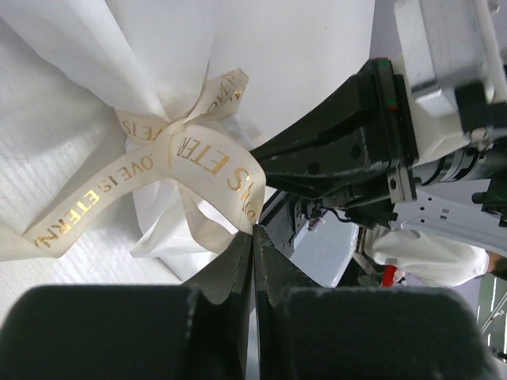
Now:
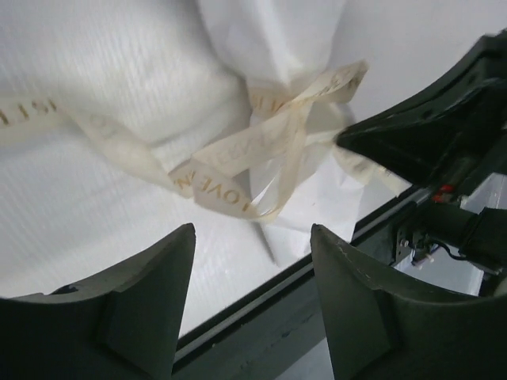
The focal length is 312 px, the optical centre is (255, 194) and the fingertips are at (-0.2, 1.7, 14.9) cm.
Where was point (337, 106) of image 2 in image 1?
[223, 121]
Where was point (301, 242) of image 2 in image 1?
[204, 259]
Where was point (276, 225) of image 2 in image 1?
[175, 254]
